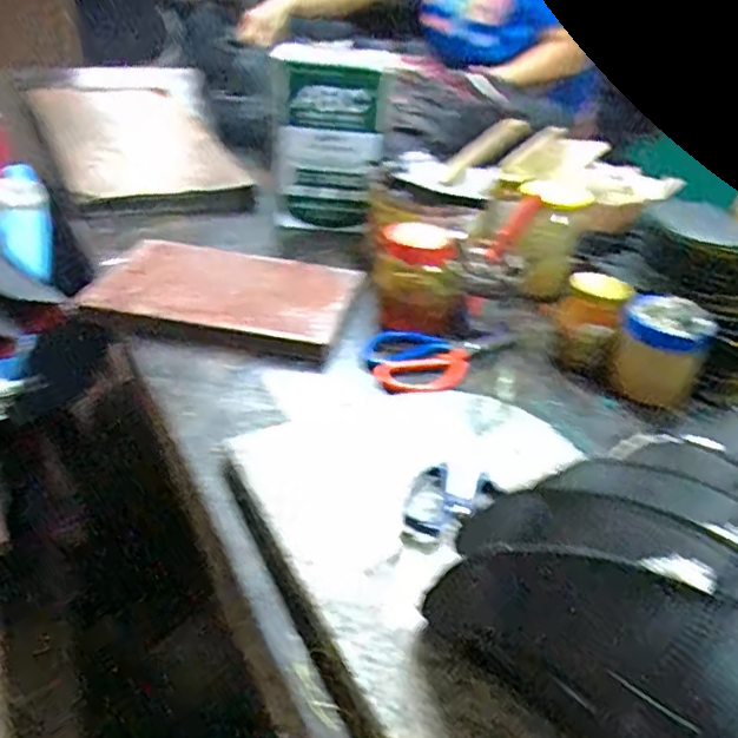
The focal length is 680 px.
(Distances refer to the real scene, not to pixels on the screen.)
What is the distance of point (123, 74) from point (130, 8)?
2.415ft

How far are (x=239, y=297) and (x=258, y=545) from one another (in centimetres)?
33.7

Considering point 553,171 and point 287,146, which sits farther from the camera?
point 553,171

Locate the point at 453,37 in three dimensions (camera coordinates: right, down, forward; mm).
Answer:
(179, -706, 1454)

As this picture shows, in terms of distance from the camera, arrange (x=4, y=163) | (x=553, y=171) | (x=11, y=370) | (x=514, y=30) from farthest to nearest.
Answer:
(x=514, y=30)
(x=553, y=171)
(x=4, y=163)
(x=11, y=370)

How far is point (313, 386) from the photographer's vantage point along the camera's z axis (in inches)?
26.32

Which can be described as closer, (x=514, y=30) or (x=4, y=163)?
(x=4, y=163)

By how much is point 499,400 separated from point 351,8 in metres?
1.310

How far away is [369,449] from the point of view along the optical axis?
573 millimetres

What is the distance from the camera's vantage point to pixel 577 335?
697 mm

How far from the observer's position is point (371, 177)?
0.937 meters

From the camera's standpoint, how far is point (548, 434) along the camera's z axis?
24.21 inches

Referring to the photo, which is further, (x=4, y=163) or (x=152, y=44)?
(x=152, y=44)

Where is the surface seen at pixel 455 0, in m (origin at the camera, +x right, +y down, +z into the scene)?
(0.185, -0.788, 1.461)

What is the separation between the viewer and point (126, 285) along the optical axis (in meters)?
0.751

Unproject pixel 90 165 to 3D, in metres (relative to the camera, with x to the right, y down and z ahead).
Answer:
(-0.432, -0.315, 1.060)

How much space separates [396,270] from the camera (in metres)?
0.753

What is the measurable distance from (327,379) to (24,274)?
526 millimetres

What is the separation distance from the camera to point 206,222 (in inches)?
40.83

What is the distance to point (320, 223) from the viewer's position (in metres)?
0.992

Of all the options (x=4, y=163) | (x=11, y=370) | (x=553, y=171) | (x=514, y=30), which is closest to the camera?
(x=11, y=370)

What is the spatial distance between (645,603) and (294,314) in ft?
1.686

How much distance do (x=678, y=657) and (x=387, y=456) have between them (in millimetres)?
307
